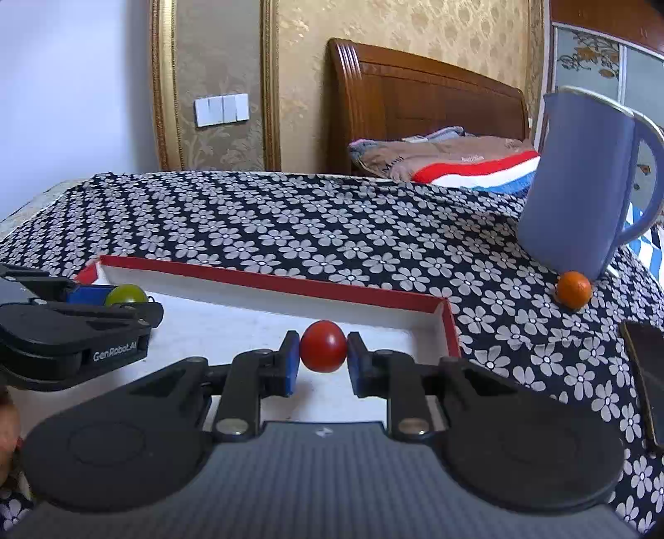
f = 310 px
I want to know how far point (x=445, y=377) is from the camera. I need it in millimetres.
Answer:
roughly 79 millimetres
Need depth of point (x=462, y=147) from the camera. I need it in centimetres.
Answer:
roughly 117.6 centimetres
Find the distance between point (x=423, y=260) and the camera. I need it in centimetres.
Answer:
roughly 32.6 centimetres
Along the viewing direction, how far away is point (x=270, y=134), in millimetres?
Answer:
roughly 997 millimetres
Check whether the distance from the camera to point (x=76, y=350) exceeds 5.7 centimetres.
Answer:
yes
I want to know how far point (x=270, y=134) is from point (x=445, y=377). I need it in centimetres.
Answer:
roughly 105.4 centimetres
